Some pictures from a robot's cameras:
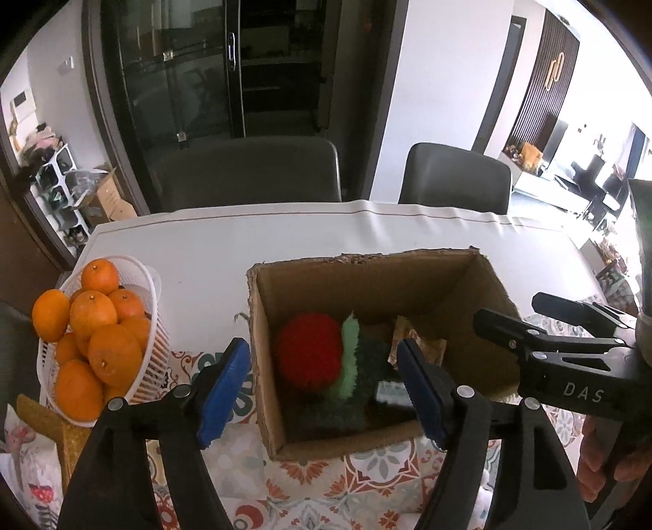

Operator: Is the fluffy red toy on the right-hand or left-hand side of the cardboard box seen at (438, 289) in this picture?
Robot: Left.
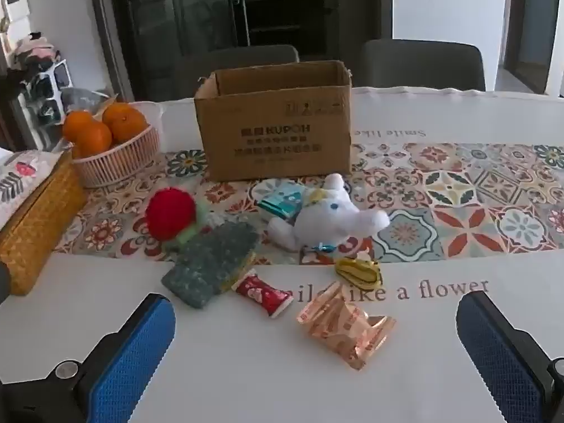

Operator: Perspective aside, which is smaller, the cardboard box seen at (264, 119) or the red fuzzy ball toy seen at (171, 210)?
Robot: The red fuzzy ball toy.
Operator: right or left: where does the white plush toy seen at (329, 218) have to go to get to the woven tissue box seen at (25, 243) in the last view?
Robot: Left.
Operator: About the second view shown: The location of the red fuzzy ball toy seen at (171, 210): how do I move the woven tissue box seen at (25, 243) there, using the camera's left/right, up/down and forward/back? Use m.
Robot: Right by 0.253 m; up by 0.054 m; forward by 0.044 m.
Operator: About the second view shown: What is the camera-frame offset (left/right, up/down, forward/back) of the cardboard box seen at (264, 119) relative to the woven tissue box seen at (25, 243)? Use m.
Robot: Right by 0.370 m; up by 0.186 m; forward by 0.110 m.
